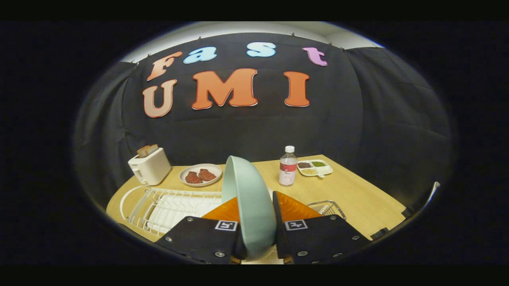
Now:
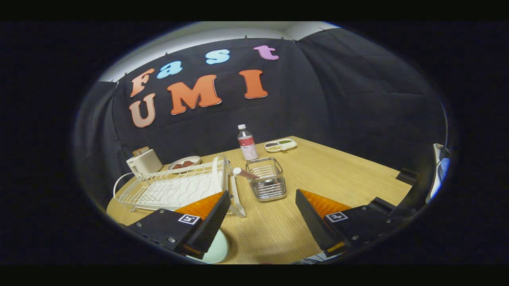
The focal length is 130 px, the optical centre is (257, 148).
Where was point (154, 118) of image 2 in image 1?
[169, 109]
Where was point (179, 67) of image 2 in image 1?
[213, 53]
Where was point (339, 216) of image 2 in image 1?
on the gripper
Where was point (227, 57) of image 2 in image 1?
[272, 52]
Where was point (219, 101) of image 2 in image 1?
[255, 102]
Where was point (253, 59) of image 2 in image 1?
[301, 60]
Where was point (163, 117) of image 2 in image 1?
[181, 110]
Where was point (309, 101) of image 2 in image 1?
[345, 120]
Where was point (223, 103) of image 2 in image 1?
[258, 106]
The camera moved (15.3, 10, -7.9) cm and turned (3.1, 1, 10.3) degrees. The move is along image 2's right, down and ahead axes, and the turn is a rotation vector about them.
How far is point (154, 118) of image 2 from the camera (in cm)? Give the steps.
Same point in image 1: (169, 109)
Lens distortion: too large to triangulate
Estimated depth ≈ 61.3 cm
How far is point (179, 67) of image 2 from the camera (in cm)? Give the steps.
Same point in image 1: (213, 53)
Lens distortion: too large to triangulate
Estimated depth ≈ 54.7 cm
